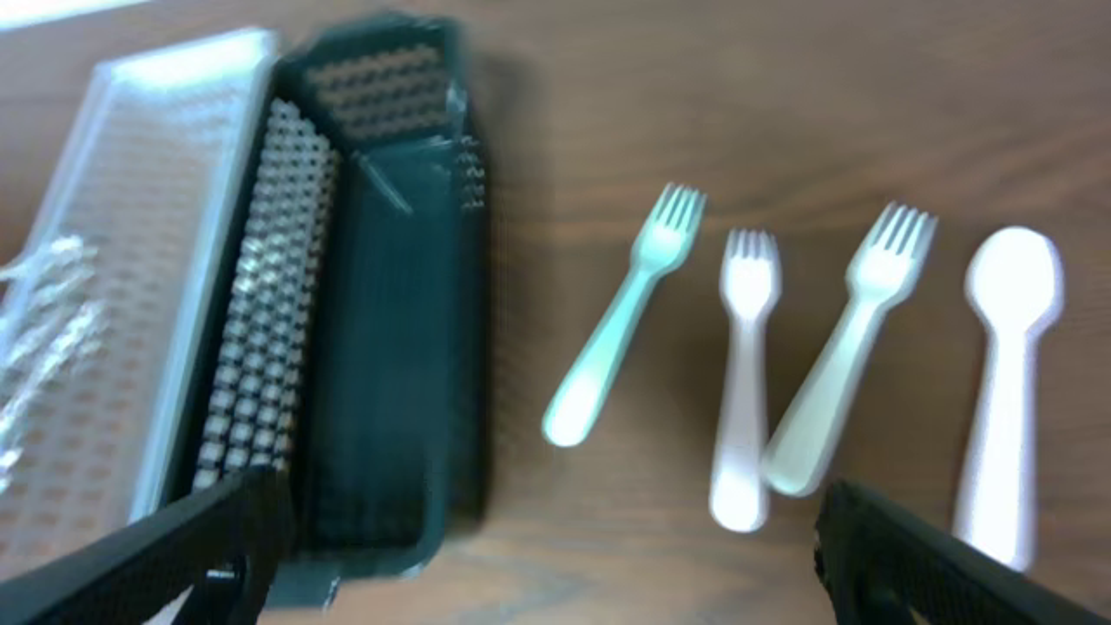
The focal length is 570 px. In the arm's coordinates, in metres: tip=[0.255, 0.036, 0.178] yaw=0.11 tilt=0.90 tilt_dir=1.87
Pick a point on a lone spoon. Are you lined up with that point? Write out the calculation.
Lone spoon: pixel (1005, 382)
Going straight down, the gripper lands at: (645, 556)
Gap right in the picture ≈ 0.169 m
Gap up in the picture ≈ 0.073 m
Picture right, in the arm's axes = (cos(yaw), sin(yaw)) = (cos(0.11), sin(0.11)) = (0.994, 0.110)
Picture up, in the arm's axes = (-sin(yaw), cos(yaw)) = (-0.110, 0.994)
Move = gap right × picture right + gap up × picture up = 0.169 × (0.994, 0.110) + 0.073 × (-0.110, 0.994) = (0.160, 0.091) m
New position = tip + move = (0.255, 0.036) + (0.160, 0.091) = (0.415, 0.127) m
Length of the move = √(0.160² + 0.091²) = 0.184 m
Lined up (within 0.02 m)? 0.184 ≥ 0.02, so no
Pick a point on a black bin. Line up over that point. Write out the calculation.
Black bin: pixel (384, 297)
Going straight down, the gripper lands at: (645, 556)
Gap right in the picture ≈ -0.149 m
Gap up in the picture ≈ 0.145 m
Picture right, in the arm's axes = (cos(yaw), sin(yaw)) = (cos(0.11), sin(0.11)) = (0.994, 0.110)
Picture up, in the arm's axes = (-sin(yaw), cos(yaw)) = (-0.110, 0.994)
Move = gap right × picture right + gap up × picture up = -0.149 × (0.994, 0.110) + 0.145 × (-0.110, 0.994) = (-0.164, 0.128) m
New position = tip + move = (0.255, 0.036) + (-0.164, 0.128) = (0.091, 0.164) m
Length of the move = √((-0.164)² + 0.128²) = 0.208 m
Lined up before moving (within 0.02 m)? 0.208 ≥ 0.02, so no
